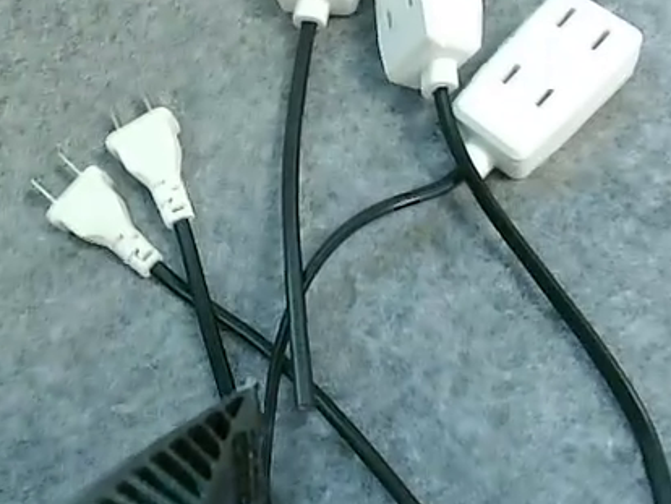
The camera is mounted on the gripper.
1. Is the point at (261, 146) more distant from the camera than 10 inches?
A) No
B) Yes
A
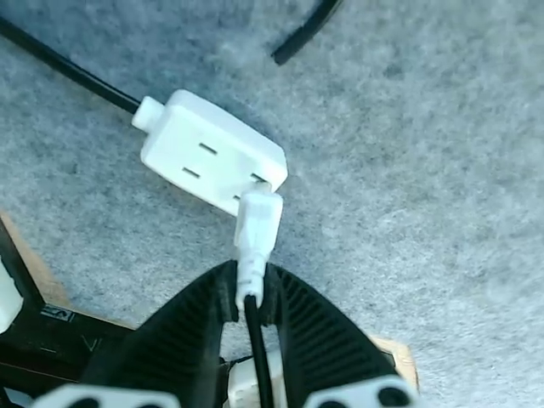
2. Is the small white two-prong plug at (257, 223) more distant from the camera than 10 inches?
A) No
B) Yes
A
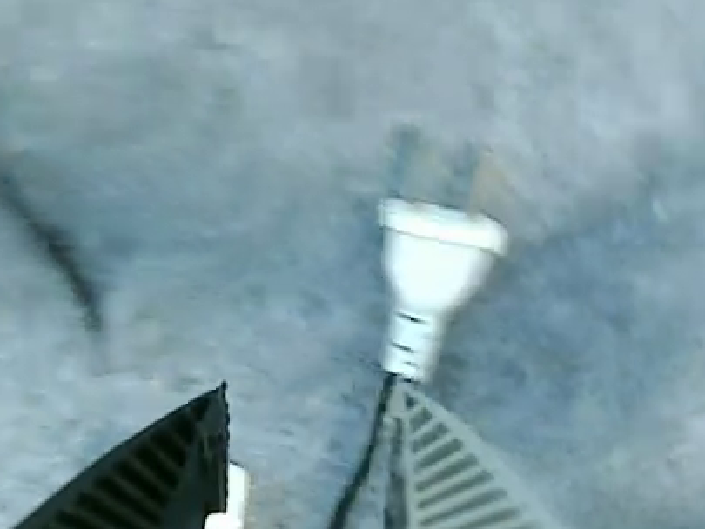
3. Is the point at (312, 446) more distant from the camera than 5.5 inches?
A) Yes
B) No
A
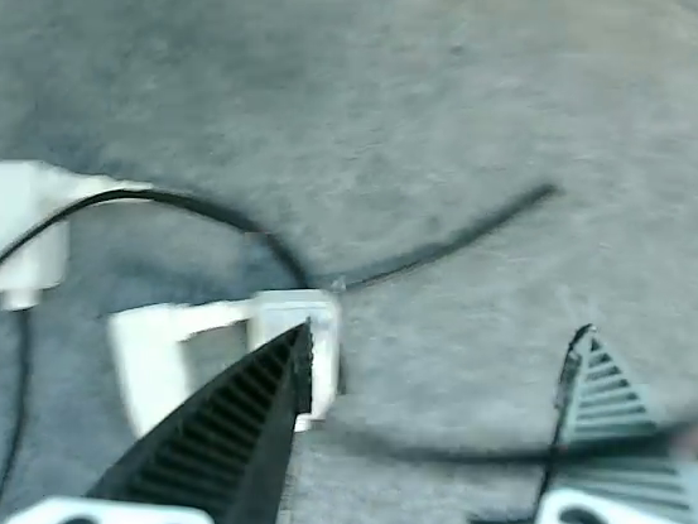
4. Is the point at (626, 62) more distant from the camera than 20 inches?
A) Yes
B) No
B
